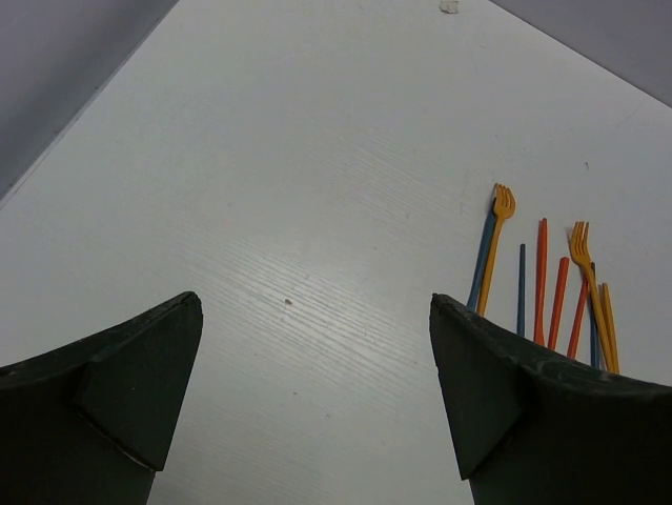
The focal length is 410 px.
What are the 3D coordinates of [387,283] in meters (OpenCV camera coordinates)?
(0.050, 0.030, 0.401)

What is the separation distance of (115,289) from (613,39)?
662mm

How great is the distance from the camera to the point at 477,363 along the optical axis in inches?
3.95

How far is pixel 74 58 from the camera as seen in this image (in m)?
0.391

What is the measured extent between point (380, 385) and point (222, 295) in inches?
6.38

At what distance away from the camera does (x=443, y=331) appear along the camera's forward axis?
0.131m

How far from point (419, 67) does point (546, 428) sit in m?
0.494

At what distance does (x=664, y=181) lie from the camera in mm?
533

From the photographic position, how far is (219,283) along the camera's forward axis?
1.191ft

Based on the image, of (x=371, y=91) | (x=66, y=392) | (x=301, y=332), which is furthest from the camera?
(x=371, y=91)

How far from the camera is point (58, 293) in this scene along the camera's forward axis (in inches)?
13.00

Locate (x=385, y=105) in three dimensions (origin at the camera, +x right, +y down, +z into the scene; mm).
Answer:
(55, -164, 462)

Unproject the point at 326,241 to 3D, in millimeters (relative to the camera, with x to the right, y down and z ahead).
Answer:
(-9, -11, 399)

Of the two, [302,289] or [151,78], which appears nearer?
[302,289]

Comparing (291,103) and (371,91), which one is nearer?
(291,103)

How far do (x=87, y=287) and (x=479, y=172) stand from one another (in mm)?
407

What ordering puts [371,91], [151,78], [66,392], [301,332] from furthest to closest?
1. [371,91]
2. [151,78]
3. [301,332]
4. [66,392]

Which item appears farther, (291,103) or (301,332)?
(291,103)

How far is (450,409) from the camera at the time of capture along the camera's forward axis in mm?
124

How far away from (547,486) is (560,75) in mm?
604

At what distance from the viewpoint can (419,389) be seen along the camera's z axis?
1.239 ft

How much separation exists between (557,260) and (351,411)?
0.282m

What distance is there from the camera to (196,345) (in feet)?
0.463
